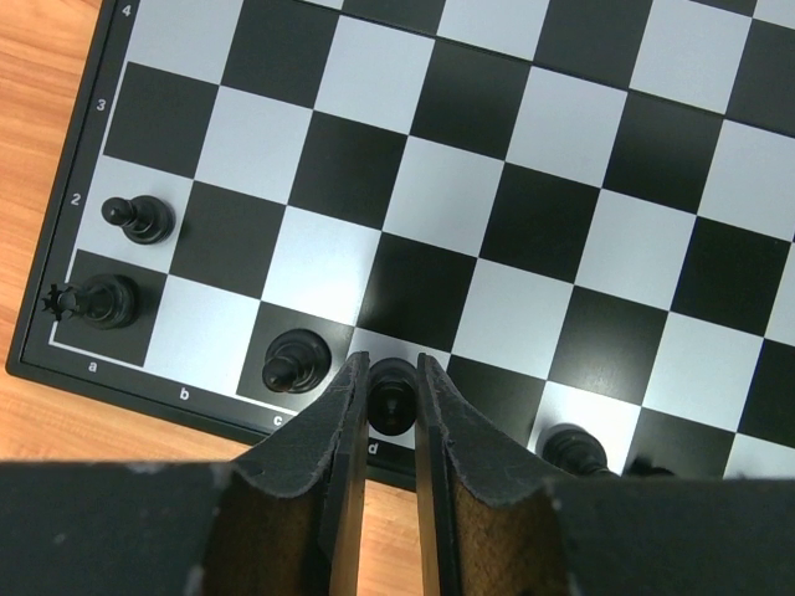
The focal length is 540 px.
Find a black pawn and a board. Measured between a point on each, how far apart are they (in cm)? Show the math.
Black pawn: at (140, 216), depth ≈ 16.4 cm
Board: at (568, 193), depth ≈ 17.0 cm
Difference in the image plane ≈ 13.3 cm
Depth difference = 17.0 − 16.4 = 0.6 cm
Total distance = √(difference in the image plane² + depth difference²) = √(13.3² + 0.6²) = 13.3 cm
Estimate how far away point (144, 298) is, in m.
0.173
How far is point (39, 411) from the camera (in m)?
0.192
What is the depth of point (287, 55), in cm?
17.1
